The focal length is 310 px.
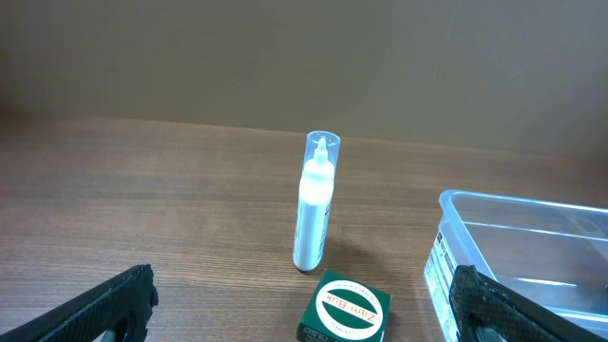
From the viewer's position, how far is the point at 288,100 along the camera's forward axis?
0.599 m

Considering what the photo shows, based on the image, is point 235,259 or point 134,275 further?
point 235,259

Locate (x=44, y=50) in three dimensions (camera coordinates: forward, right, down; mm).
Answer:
(544, -464, -216)

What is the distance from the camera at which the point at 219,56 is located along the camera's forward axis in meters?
0.556

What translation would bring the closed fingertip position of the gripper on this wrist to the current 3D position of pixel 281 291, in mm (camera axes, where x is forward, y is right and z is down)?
(200, -21, 80)

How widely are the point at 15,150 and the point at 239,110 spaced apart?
356 mm

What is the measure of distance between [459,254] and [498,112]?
0.496 meters

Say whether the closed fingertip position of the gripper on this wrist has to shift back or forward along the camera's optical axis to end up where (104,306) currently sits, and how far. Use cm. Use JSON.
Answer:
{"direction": "back", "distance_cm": 2.3}

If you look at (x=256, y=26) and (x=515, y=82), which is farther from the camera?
(x=515, y=82)

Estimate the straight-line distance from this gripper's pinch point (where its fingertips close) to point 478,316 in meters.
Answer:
0.049

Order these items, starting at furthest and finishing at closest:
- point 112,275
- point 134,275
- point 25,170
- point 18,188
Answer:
point 25,170
point 18,188
point 112,275
point 134,275

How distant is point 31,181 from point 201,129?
0.270m

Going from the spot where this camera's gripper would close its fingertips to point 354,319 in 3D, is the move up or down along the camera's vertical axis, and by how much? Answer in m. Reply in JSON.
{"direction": "down", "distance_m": 0.086}

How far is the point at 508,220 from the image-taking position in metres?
0.299

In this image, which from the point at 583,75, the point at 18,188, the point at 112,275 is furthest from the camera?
the point at 583,75

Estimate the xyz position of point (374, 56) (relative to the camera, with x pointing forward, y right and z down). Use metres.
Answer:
(0.560, 0.127, -0.211)

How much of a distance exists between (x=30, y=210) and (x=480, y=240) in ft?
1.644

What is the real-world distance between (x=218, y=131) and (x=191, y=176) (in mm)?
166

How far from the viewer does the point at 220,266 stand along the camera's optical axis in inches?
12.39

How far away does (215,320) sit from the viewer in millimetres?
263

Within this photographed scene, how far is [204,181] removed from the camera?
44.5 cm

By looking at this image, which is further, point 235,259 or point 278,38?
point 278,38

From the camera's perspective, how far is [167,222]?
0.362 m

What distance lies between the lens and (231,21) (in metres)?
0.526

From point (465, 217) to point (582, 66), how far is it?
523 mm

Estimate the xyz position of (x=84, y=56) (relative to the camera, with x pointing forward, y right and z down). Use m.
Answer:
(0.550, -0.398, -0.209)

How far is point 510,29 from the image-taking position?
0.540 meters
